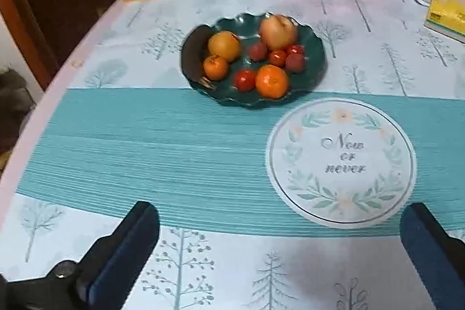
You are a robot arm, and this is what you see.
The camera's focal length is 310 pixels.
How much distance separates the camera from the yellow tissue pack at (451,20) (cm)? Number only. 55.4
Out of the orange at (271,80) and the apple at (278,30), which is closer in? orange
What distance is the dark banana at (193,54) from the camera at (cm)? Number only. 46.2
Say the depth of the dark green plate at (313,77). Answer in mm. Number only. 453
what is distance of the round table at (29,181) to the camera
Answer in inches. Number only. 14.1
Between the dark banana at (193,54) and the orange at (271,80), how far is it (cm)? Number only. 14.0
